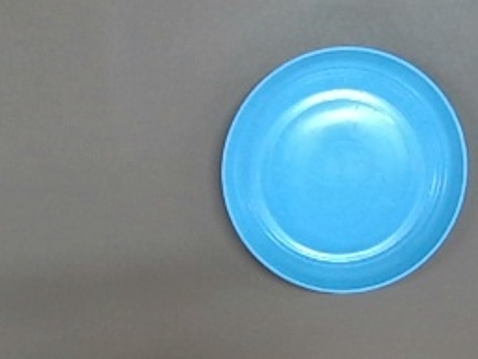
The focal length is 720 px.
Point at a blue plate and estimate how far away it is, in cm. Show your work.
Location: (343, 159)
Opposite edges: (344, 47), (344, 291)
Size in pixels = 291 − 47 = 244 px
True size ≈ 19.7 cm
Distance = focal length × true size / size in pixels = 720 × 19.7 / 244 = 58.1 cm
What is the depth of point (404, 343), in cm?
63.0
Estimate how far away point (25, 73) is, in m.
0.587
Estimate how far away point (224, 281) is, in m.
0.621
